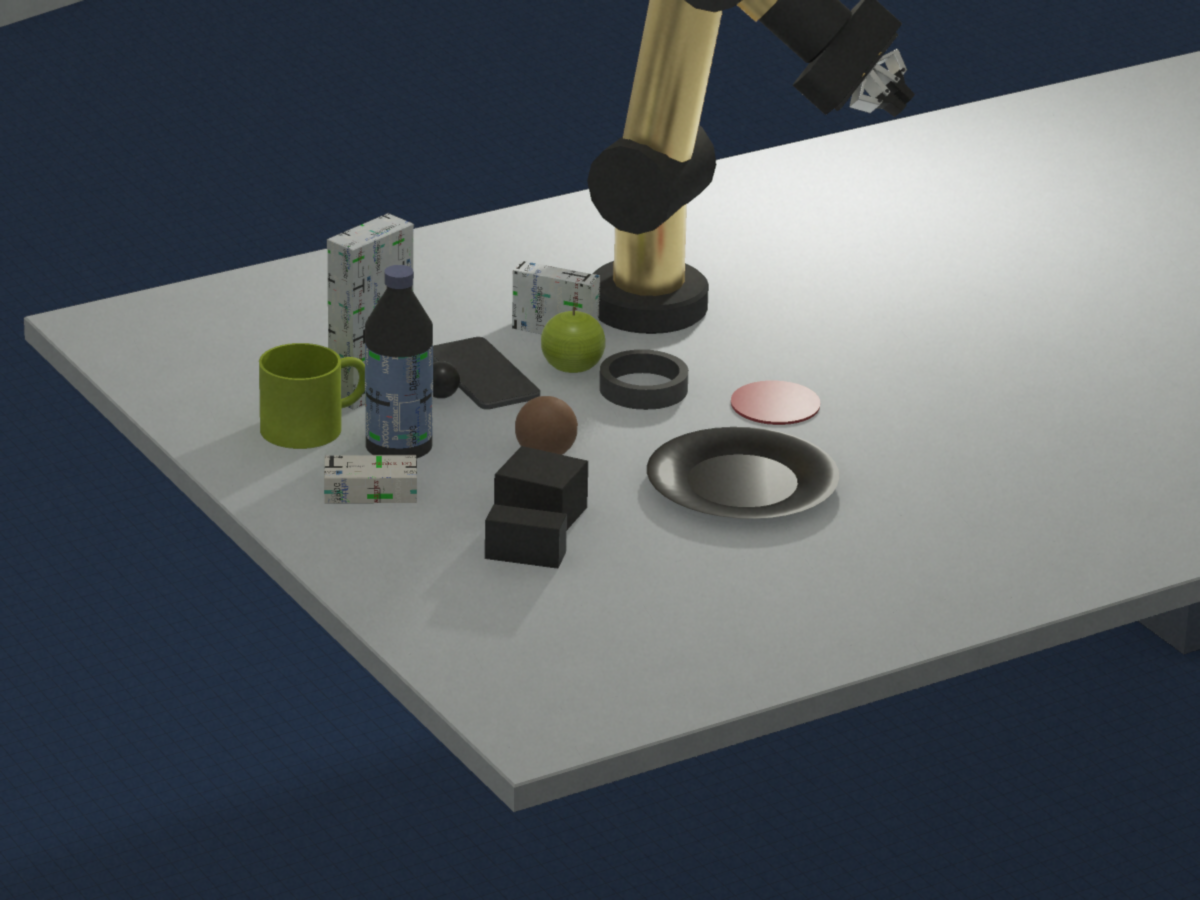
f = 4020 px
Comparing how far the surface at (x=724, y=142) and the ball near (x=546, y=425) are from the camera, the farther is the surface at (x=724, y=142).
Comparing how far the surface at (x=328, y=17) and the box near (x=370, y=479) are from the camera, the farther is the surface at (x=328, y=17).
Along the camera's viewing axis, the mug near (x=303, y=394) is 4.1 m out.
Comparing the surface at (x=609, y=671) and the surface at (x=683, y=169), the smaller distance from the camera belongs to the surface at (x=609, y=671).
The distance between the lens and the surface at (x=1134, y=436) is 4.2 m.
From the look of it, the plate near (x=742, y=472) is 4.1 m from the camera.
